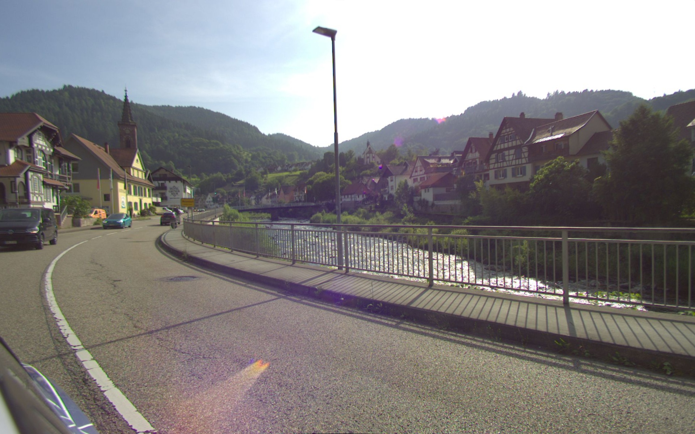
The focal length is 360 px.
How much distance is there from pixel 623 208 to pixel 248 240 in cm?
3667

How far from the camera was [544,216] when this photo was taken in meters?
41.3

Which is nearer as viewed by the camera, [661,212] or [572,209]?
[661,212]

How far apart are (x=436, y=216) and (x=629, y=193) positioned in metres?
35.1

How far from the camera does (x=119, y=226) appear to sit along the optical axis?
1472 inches

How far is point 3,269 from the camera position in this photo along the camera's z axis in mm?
10588

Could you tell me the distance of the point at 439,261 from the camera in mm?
7293

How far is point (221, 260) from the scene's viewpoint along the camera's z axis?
41.2ft

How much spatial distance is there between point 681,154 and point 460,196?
29507 millimetres

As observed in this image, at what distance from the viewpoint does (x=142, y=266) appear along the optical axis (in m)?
12.4

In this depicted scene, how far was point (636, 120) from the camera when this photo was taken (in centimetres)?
3276

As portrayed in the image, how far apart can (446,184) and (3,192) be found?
218 ft

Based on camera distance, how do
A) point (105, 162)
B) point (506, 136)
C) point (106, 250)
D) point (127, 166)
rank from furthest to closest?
point (127, 166), point (105, 162), point (506, 136), point (106, 250)

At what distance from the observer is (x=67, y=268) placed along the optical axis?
1128 cm

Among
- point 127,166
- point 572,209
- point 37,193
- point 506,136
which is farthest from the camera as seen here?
point 127,166

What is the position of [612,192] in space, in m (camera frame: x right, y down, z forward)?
(25.63, -2.10, 34.22)

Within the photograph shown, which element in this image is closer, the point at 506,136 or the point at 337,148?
the point at 337,148

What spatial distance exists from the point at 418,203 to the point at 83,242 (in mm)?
63401

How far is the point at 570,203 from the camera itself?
37308 mm

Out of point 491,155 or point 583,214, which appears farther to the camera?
point 491,155

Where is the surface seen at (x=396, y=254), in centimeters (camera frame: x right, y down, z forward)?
(118, 81, 782)

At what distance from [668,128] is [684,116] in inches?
774

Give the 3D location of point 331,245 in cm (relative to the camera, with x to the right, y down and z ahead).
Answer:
(-29, 76, 950)
